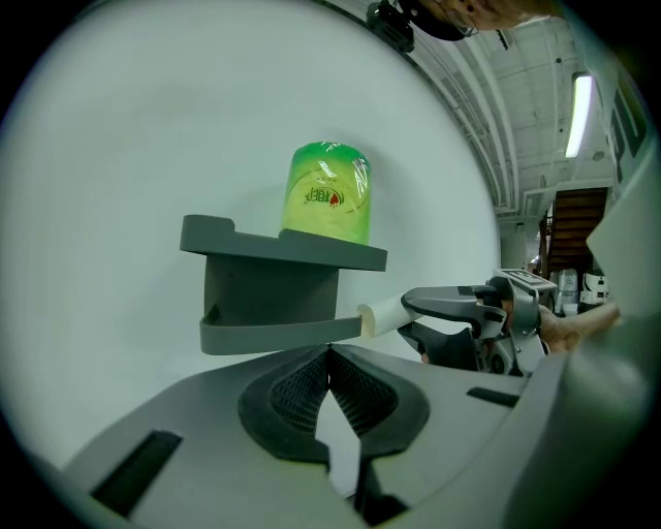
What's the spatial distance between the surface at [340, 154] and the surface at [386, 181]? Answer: The distance is about 19.4 centimeters.
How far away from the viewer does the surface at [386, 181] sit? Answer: 27.5 centimeters, roughly.
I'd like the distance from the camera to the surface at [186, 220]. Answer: That's 6.8 centimeters.
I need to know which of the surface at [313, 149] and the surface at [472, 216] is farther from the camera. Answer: The surface at [472, 216], I'd say.
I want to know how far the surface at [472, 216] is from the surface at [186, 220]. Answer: Straight line: 105.4 centimeters.
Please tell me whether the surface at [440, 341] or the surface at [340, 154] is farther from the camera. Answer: The surface at [440, 341] is farther.
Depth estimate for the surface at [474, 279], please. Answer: It's about 65.9 centimeters away.
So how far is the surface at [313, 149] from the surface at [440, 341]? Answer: Around 24.6 centimeters.
